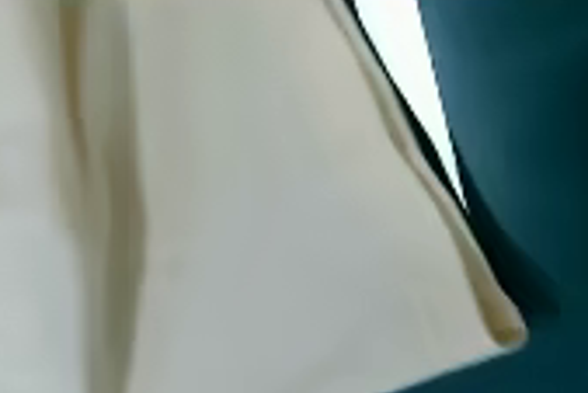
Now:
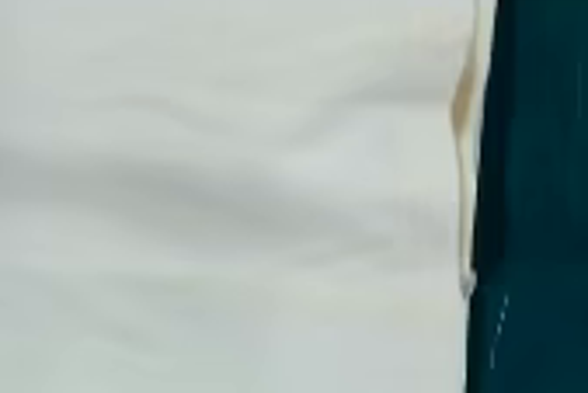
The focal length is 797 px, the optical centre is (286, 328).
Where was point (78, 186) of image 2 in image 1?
out of view
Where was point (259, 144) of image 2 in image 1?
out of view
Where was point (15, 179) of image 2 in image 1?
out of view
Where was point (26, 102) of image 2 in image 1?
out of view
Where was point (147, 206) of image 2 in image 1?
out of view
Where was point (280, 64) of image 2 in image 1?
out of view
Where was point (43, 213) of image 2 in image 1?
out of view
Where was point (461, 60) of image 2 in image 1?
out of view
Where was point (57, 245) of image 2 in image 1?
out of view
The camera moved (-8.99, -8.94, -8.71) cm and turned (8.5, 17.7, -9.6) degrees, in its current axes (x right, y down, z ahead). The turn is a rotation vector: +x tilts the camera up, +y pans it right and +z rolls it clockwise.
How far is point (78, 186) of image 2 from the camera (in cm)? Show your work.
Match in image 1: out of view, so can't triangulate
Depth by eye: about 31.2 cm
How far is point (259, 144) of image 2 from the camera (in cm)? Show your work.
Match in image 1: out of view, so can't triangulate
Depth by eye: about 29.1 cm
